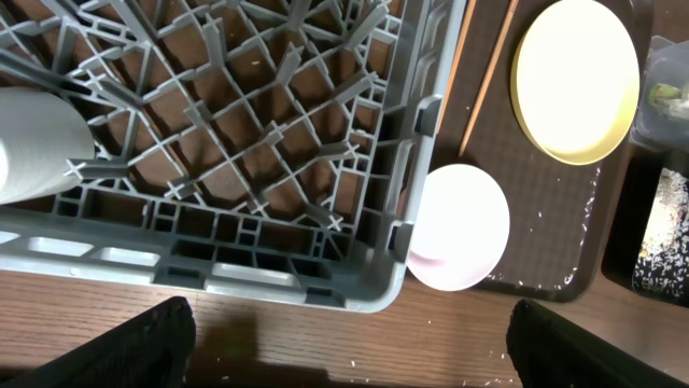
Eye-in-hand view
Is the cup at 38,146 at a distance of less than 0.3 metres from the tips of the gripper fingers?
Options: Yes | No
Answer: Yes
